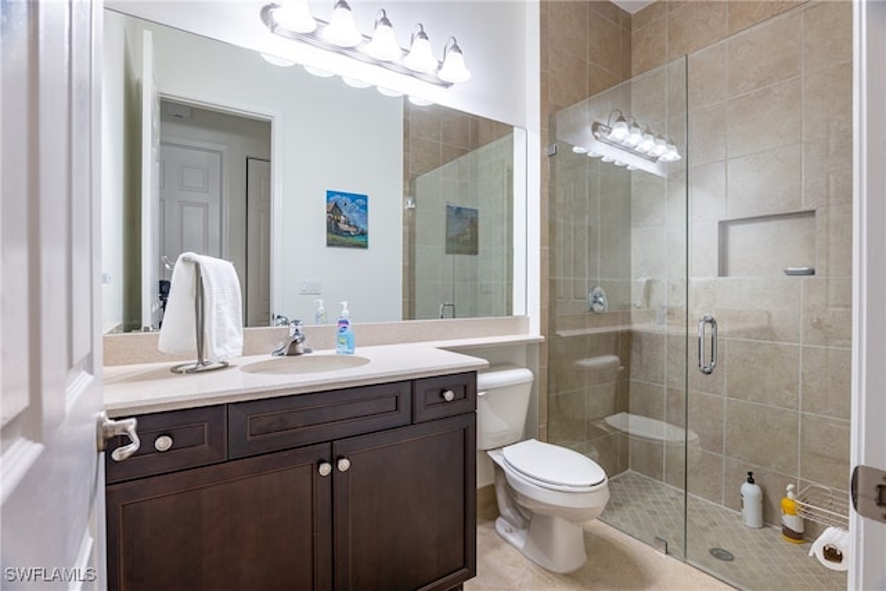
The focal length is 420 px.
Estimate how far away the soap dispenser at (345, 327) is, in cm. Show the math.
Endpoints: (345, 301), (345, 354)
Physical span ≈ 20.9 cm
Apparent span = 354 - 301 = 53 px
Depth = focal length * physical span / apparent span = 420 * 20.9 / 53 = 165.6 cm
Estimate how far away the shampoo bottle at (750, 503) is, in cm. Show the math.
Endpoints: (749, 470), (754, 528)
Physical span ≈ 27.4 cm
Apparent span = sqrt((754 - 749)^2 + (528 - 470)^2) = 58 px
Depth = focal length * physical span / apparent span = 420 * 27.4 / 58 = 198.4 cm
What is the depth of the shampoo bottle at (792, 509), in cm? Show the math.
Endpoints: (789, 484), (795, 543)
Physical span ≈ 26.2 cm
Apparent span = sqrt((795 - 789)^2 + (543 - 484)^2) = 59 px
Depth = focal length * physical span / apparent span = 420 * 26.2 / 59 = 186.5 cm
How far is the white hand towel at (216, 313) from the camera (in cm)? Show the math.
Endpoints: (207, 255), (207, 360)
Physical span ≈ 31.1 cm
Apparent span = 360 - 255 = 105 px
Depth = focal length * physical span / apparent span = 420 * 31.1 / 105 = 124.4 cm
